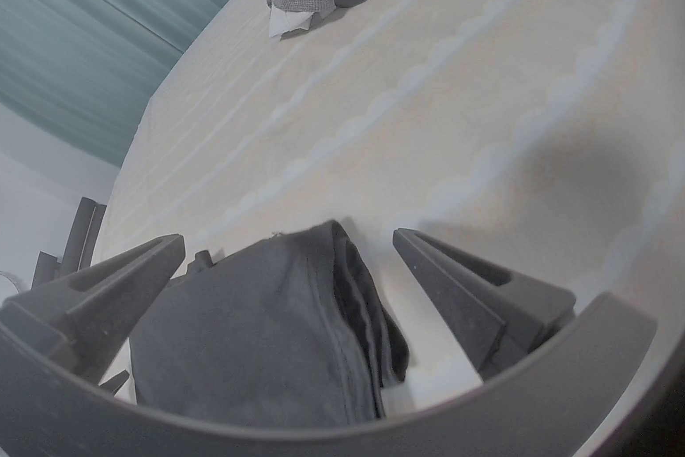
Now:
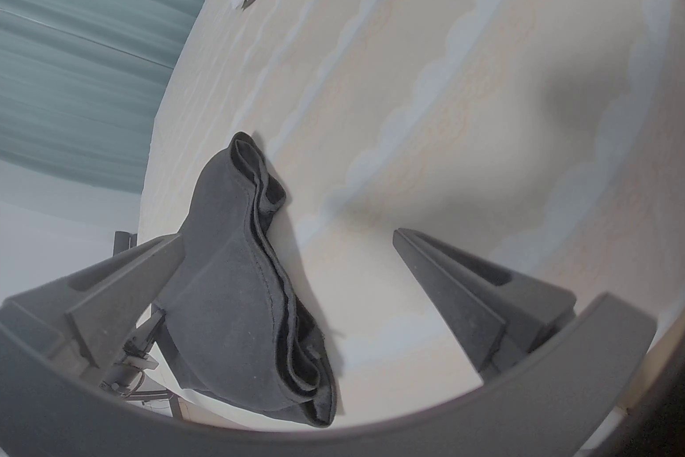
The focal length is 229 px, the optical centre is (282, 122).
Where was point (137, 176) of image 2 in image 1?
[120, 149]
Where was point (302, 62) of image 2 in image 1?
[362, 192]
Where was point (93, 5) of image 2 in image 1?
out of view
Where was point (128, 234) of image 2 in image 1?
[94, 203]
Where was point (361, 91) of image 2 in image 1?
hidden
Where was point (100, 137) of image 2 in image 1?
[91, 101]
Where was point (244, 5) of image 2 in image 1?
[283, 36]
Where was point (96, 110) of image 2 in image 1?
[94, 73]
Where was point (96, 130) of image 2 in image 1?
[89, 93]
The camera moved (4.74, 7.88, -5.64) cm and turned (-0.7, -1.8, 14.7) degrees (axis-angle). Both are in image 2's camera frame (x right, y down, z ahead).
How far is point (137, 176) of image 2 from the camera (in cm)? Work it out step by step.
Same point in image 1: (120, 149)
Lens distortion: too large to triangulate
Estimated depth ≈ 212.5 cm
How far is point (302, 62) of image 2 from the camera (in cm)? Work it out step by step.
Same point in image 1: (362, 192)
Lens distortion: small
With the camera's turn undone = (362, 192) rotated by (0.7, 1.8, -14.7) degrees = (385, 166)
Shift in y = 166 - 62 = 104 px
Pixels from centre = 166 - 122 = 44 px
Depth = (focal length × move down - pixels from centre × move ahead) / shift = (229 × 7.88 - 44 × (-5.64)) / 104 = (1804.52 - (-248.16)) / 104 = 2052.68 / 104 = 19.7 cm
